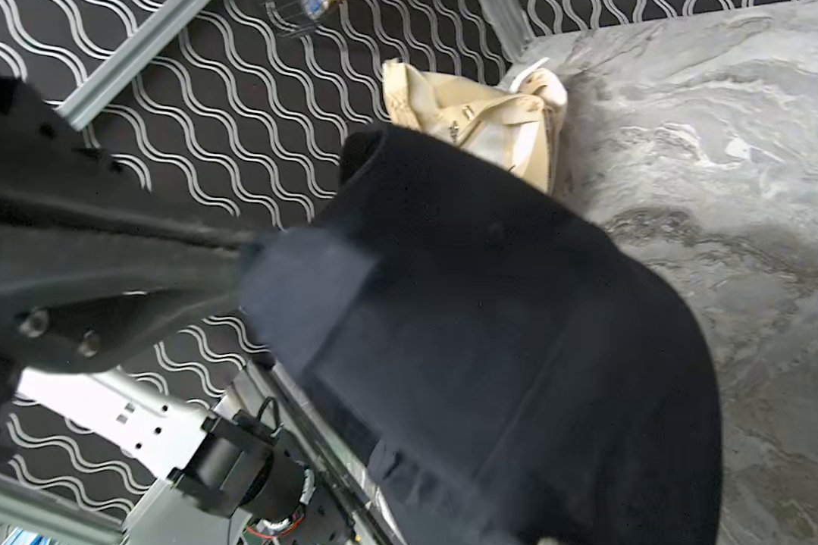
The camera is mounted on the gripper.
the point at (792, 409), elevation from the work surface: 0.0 inches
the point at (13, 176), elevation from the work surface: 15.3 inches
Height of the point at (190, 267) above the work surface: 13.8 inches
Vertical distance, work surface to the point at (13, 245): 15.0 inches
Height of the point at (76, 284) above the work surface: 14.4 inches
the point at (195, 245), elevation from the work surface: 13.9 inches
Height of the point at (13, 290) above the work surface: 14.8 inches
